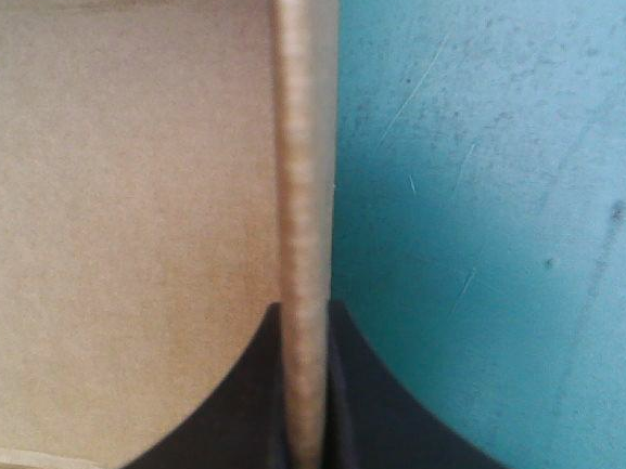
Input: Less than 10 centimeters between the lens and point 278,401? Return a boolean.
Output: True
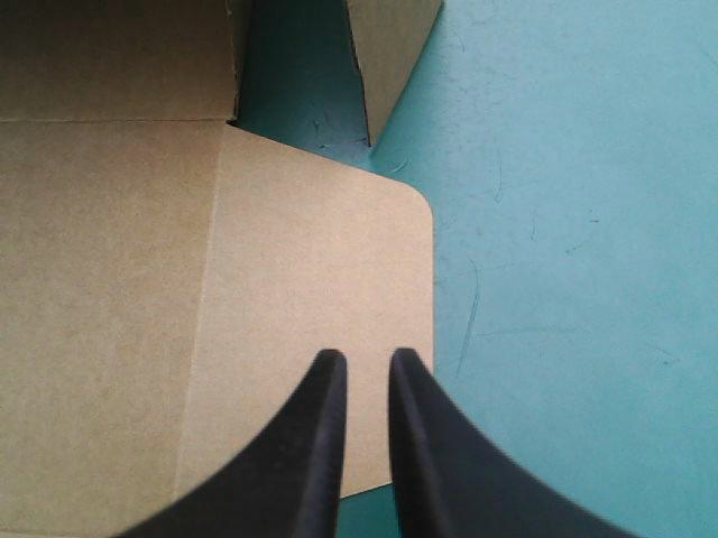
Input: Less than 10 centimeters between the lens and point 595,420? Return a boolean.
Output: False
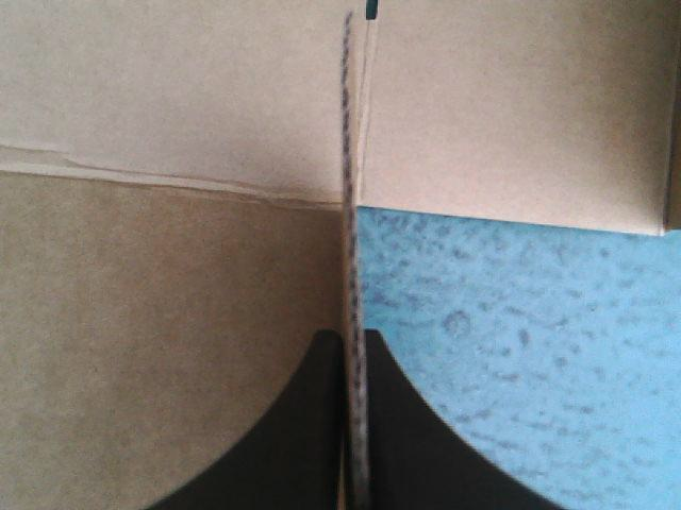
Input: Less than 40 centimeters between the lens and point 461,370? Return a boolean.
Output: True
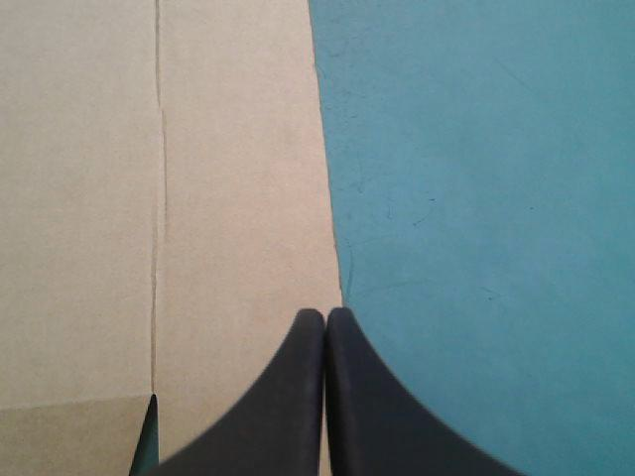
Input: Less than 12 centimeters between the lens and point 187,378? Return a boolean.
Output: False
